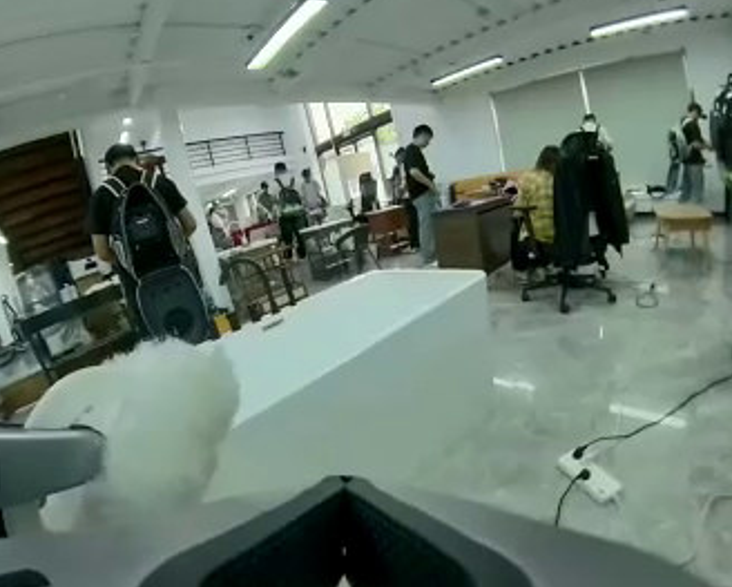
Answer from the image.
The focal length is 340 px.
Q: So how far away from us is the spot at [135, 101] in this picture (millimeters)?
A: 2822 mm
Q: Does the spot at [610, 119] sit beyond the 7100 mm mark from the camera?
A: No
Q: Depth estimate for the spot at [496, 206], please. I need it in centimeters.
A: 283.9 cm
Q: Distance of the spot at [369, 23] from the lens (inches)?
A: 122.4 in
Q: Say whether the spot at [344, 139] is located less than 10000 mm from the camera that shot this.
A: Yes
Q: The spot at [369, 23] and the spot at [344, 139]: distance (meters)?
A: 2.505 m
